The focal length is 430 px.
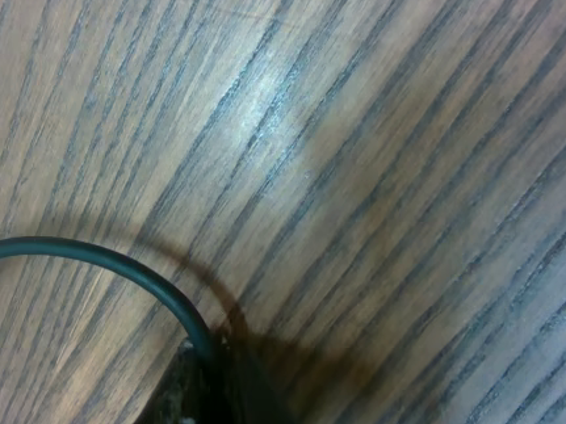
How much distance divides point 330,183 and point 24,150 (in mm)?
75

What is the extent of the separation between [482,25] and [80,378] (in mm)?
119

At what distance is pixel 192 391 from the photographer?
0.067m

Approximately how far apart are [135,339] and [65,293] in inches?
0.87

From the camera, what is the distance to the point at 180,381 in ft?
0.237

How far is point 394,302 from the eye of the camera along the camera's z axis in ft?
0.294

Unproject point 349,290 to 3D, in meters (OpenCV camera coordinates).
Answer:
(0.013, 0.016, 0.091)

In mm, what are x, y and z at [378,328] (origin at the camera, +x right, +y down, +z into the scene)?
(19, 24, 91)

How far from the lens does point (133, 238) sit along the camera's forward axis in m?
0.097

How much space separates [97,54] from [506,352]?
4.14 inches

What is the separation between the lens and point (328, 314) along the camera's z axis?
9.2 centimetres

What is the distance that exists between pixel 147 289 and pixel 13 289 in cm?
4.3

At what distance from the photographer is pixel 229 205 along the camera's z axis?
0.092 m

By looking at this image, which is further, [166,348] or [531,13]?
[166,348]

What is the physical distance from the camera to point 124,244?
0.098 m

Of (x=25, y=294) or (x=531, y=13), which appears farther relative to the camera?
(x=25, y=294)

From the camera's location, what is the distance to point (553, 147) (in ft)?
0.265

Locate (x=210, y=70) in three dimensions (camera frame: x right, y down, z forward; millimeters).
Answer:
(-15, -30, 88)

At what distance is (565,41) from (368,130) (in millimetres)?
35

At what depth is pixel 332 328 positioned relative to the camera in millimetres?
93
